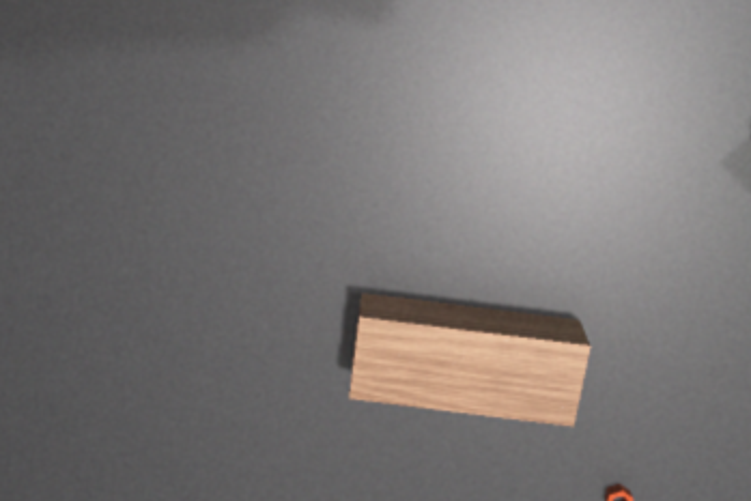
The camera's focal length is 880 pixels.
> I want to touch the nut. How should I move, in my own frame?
right: 9.3 cm, down: 17.4 cm, forward: 21.4 cm
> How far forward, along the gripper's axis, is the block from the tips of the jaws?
20.0 cm
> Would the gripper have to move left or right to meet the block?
right
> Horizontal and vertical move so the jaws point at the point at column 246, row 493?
left: 5.7 cm, down: 18.4 cm
